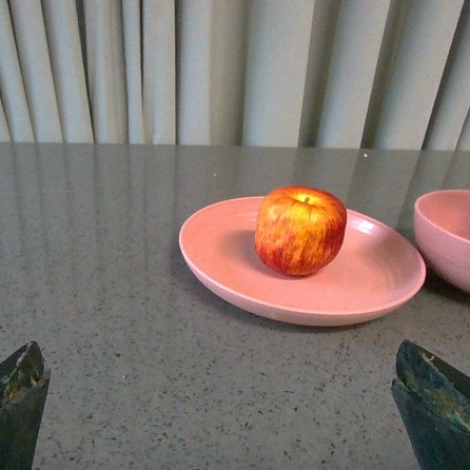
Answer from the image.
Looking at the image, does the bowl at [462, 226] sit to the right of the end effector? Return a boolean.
true
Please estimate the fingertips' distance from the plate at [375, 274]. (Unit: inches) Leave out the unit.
11.5
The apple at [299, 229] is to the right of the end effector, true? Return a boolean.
true
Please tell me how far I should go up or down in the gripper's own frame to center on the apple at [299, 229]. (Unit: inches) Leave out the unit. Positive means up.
-2.6
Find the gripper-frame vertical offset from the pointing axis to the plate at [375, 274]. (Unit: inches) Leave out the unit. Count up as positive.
-4.5
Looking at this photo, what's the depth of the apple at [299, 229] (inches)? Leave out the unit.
12.1
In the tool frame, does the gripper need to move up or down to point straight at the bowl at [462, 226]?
down
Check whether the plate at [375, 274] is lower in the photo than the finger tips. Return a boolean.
false
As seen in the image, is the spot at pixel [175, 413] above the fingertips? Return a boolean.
false
